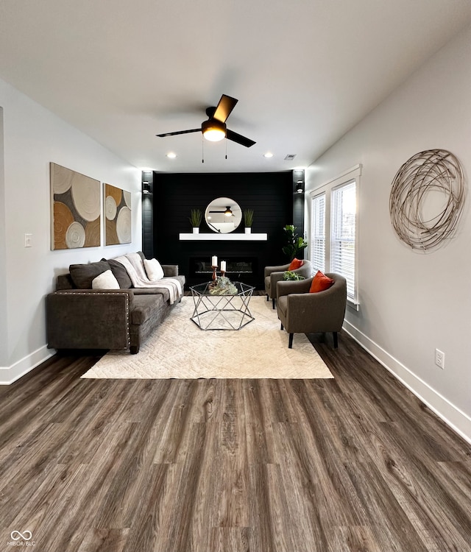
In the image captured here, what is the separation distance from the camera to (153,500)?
1.57 meters

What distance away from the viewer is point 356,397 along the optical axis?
8.59ft

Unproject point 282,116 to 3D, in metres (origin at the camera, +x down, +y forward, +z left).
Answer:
(-1.78, 3.74, -0.53)

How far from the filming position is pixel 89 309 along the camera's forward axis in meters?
3.43

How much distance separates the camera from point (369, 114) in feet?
12.0

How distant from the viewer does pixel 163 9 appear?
1.96m

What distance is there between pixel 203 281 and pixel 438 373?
5631 mm

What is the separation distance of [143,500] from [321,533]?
0.81m

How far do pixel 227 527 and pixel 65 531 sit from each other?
676 millimetres

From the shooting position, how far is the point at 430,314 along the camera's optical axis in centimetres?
253

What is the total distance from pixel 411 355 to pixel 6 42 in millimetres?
3803

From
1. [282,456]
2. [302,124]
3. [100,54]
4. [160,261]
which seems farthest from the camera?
[160,261]

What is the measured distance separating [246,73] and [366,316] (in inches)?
108

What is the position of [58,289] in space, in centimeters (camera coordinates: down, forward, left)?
(15, 364, 192)

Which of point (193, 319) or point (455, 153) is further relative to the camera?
point (193, 319)

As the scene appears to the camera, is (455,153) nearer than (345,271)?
Yes

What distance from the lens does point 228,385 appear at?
2836mm

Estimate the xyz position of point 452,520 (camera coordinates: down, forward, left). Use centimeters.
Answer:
(106, 145, -94)

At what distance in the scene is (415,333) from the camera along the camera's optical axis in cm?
274

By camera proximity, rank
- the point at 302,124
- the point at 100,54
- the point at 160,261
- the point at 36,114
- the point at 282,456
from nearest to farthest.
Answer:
1. the point at 282,456
2. the point at 100,54
3. the point at 36,114
4. the point at 302,124
5. the point at 160,261

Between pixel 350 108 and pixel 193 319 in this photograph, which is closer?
pixel 350 108

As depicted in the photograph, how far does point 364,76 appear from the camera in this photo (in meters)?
2.78

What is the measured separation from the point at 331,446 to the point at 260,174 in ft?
20.6
